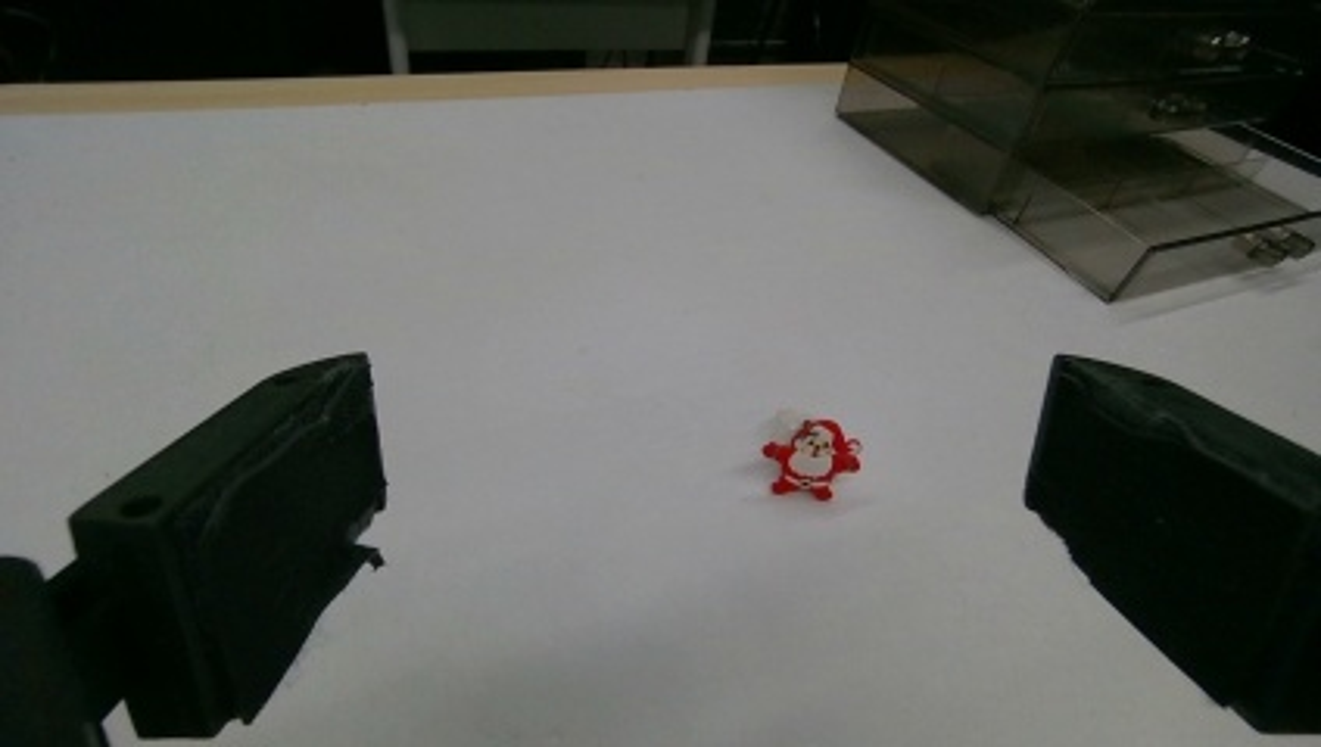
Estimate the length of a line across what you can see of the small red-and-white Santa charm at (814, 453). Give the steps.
True size: about 2.7 cm
Edge pixels: (776, 492), (840, 428)
Size in the image = sqrt((840 - 776)^2 + (492 - 428)^2) = 91 px
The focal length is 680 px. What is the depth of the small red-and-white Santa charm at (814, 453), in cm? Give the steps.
Distance from the camera = focal length * true size / size in the image = 680 * 2.7 / 91 = 20.2 cm
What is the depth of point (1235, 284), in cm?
34.0
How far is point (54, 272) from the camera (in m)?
0.234
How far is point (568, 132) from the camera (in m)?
0.371
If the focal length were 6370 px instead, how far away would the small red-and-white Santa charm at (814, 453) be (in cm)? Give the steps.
Distance from the camera = focal length * true size / size in the image = 6370 * 2.7 / 91 = 189.0 cm
